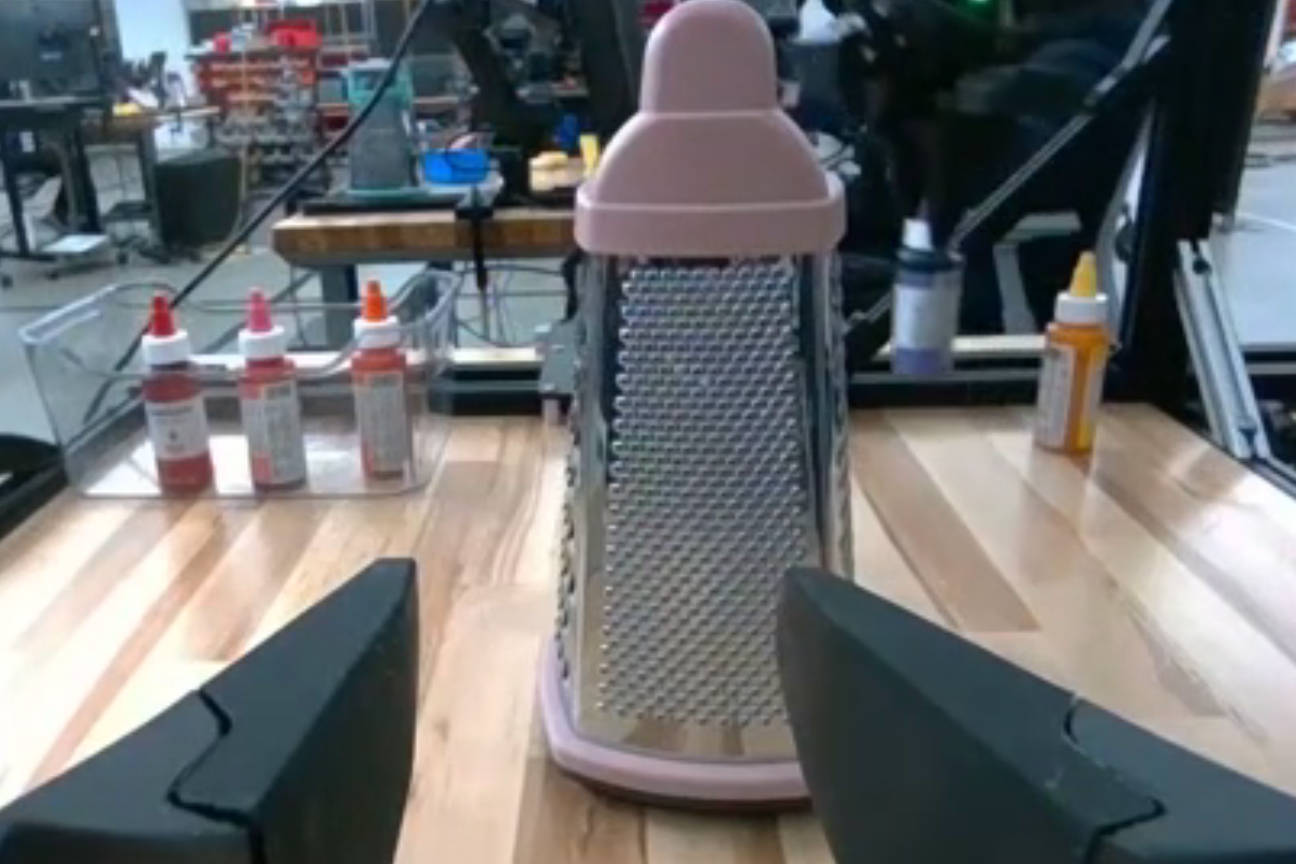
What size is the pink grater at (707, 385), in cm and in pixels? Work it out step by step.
Actual span ≈ 25.5 cm
Opposite edges: (679, 804), (734, 0)
Apparent span = √((734 - 679)² + (804 - 0)²) = 806 px
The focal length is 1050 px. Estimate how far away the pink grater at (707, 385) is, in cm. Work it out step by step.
Depth = focal length × actual span / apparent span = 1050 × 25.5 / 806 = 33.2 cm
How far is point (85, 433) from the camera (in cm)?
66.5
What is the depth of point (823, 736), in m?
0.09
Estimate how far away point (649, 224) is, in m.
0.31
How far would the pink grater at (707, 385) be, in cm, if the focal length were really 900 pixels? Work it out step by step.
Depth = focal length × actual span / apparent span = 900 × 25.5 / 806 = 28.5 cm
